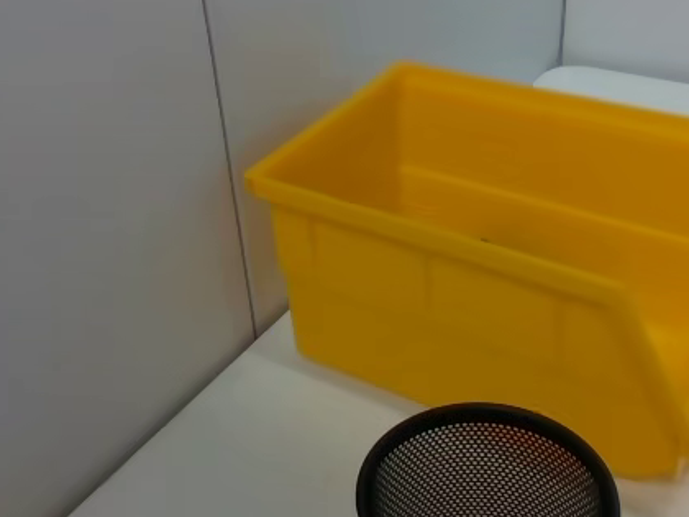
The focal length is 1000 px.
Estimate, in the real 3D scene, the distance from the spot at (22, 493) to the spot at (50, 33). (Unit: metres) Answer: Somewhere around 0.198 m.
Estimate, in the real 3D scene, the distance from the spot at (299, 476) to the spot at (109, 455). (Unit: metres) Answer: Somewhere around 0.093 m.
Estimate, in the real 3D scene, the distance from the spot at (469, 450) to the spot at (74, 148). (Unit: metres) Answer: Somewhere around 0.196 m.
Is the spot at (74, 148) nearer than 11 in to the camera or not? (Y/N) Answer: N
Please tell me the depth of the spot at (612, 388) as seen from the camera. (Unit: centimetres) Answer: Approximately 41.1 cm.
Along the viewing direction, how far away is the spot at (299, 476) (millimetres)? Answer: Roughly 467 mm.
